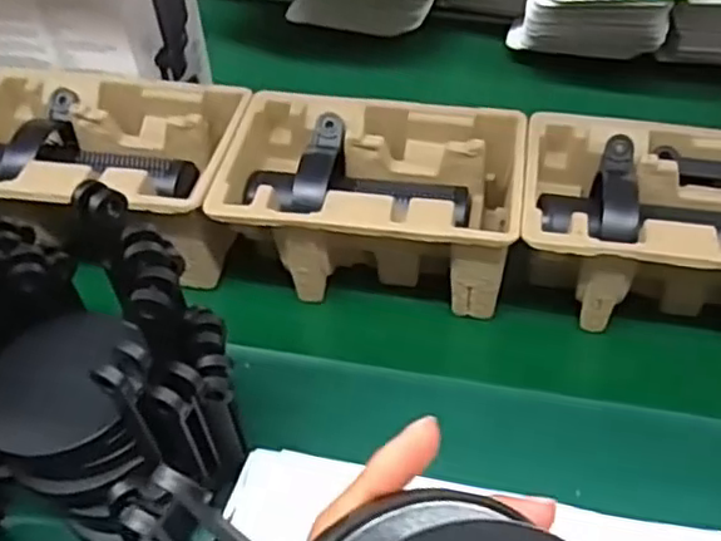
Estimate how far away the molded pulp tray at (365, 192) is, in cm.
61.7
